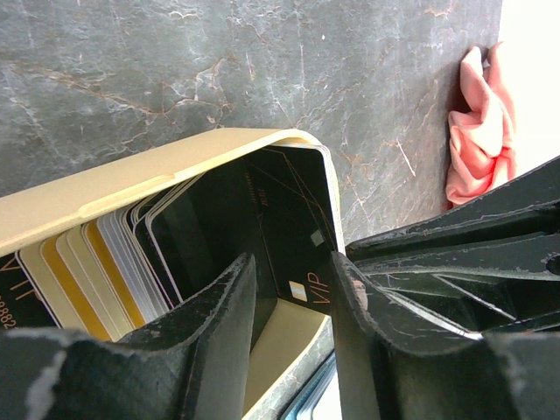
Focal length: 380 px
lens-to-point at (178, 140) distance:
15.2 centimetres.
deeper of the point at (194, 80) and the point at (314, 402):
The point at (314, 402).
which nearer the point at (467, 197) or the point at (392, 312):
The point at (392, 312).
the point at (74, 147) range from camera:
12.3 centimetres.
